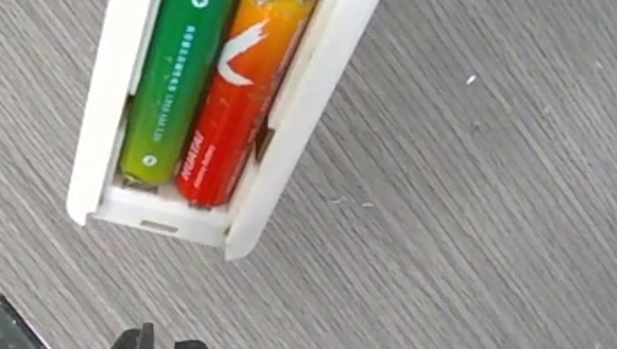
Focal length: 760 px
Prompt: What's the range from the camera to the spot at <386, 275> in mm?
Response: Approximately 263 millimetres.

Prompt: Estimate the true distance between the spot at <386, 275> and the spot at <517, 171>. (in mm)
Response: Approximately 52 millimetres.

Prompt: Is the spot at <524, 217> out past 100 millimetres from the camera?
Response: Yes.

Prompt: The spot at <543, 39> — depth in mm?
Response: Approximately 251 millimetres.

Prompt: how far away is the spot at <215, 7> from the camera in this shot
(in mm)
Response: Approximately 108 millimetres.

